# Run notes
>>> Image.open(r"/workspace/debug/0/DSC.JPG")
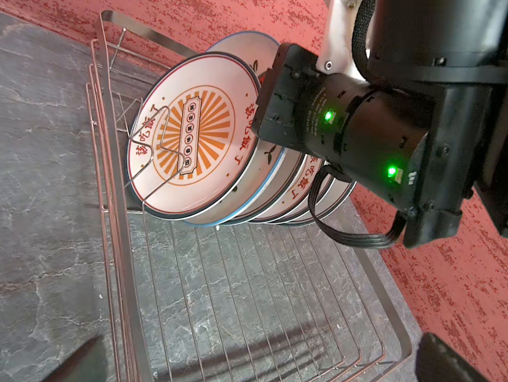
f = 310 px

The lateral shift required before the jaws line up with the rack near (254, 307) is 0.6 cm left.
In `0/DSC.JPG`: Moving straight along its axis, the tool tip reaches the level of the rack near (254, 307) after 21.7 cm.
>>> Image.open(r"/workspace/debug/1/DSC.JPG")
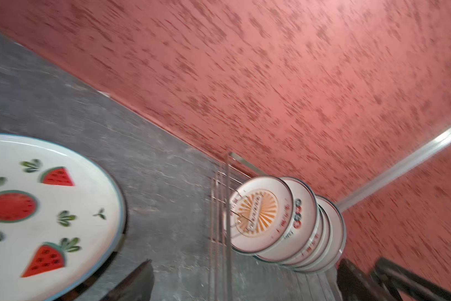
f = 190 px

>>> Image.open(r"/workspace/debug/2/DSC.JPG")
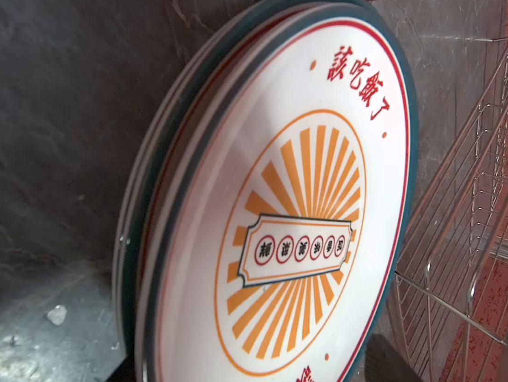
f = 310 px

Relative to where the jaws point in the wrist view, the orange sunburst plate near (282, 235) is 0.6 cm up.
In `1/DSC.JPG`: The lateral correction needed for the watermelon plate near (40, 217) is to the left.
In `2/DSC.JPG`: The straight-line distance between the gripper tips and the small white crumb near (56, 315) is 6.9 cm.
